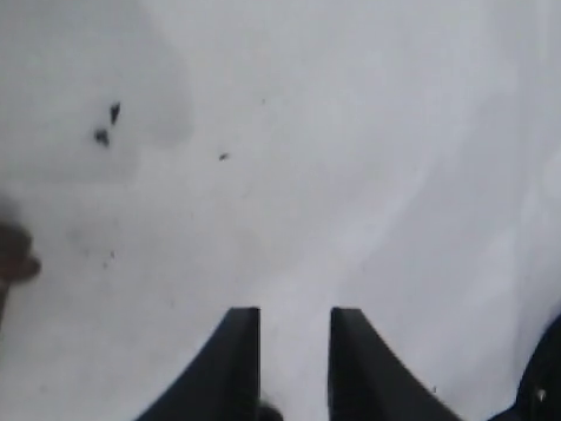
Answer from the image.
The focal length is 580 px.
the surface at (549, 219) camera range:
366 millimeters
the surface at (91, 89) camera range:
143 millimeters
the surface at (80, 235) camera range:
155 millimeters
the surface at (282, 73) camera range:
183 millimeters
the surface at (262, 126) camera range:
184 millimeters
